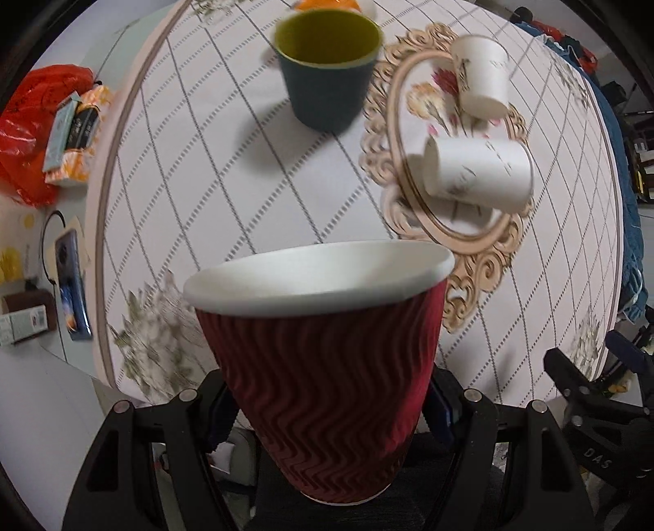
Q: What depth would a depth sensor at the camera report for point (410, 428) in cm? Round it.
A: The distance between the lens and point (410, 428) is 8cm.
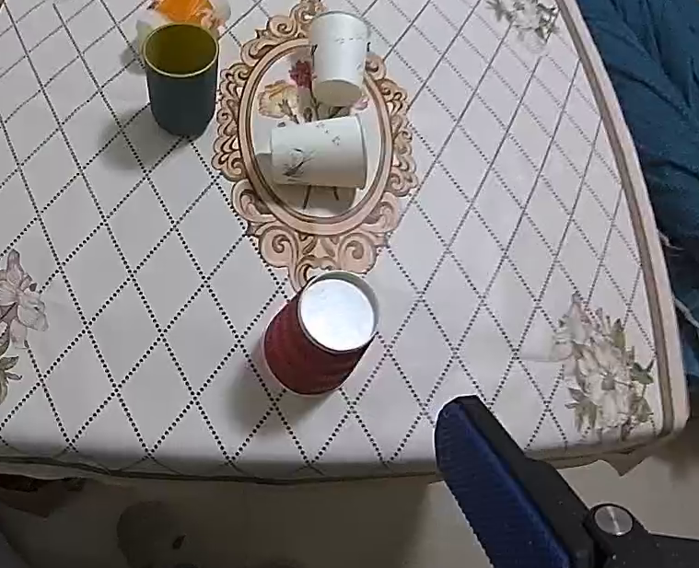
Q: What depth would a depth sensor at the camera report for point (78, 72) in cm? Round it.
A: The distance between the lens and point (78, 72) is 54cm.
